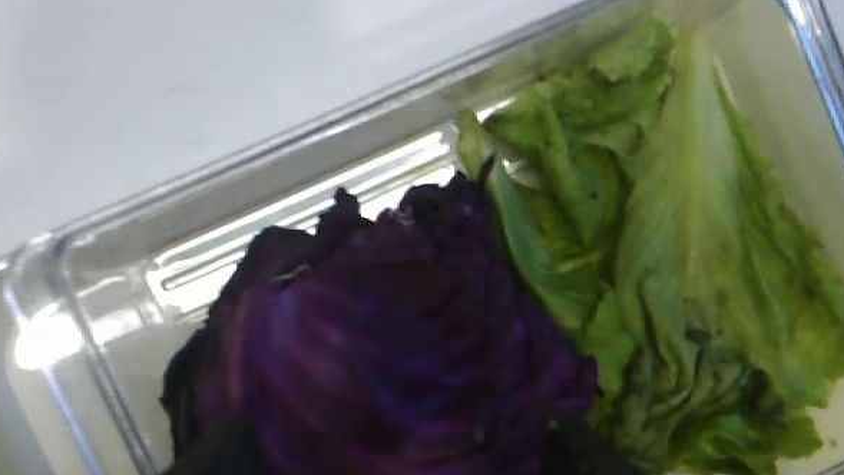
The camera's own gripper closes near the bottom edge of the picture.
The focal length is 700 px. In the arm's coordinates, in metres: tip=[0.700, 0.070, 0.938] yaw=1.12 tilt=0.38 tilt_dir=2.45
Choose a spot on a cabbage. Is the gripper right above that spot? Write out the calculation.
Cabbage: at (393, 369)
Going straight down, the gripper lands at: (378, 423)
Error right in the picture: about 0.004 m
Error up in the picture: about 0.013 m
Picture right, in the arm's axes = (cos(yaw), sin(yaw)) = (cos(1.12), sin(1.12)) = (0.436, 0.900)
Picture up, in the arm's axes = (-sin(yaw), cos(yaw)) = (-0.900, 0.436)
Move = error right * picture right + error up * picture up = 0.004 * (0.436, 0.900) + 0.013 * (-0.900, 0.436) = (-0.010, 0.009) m
Target = tip + move = (0.700, 0.070) + (-0.010, 0.009) = (0.690, 0.079) m
Length of the move = sqrt((-0.010)^2 + 0.009^2) = 0.013 m
Lined up (within 0.02 m)? 0.013 < 0.02, so yes
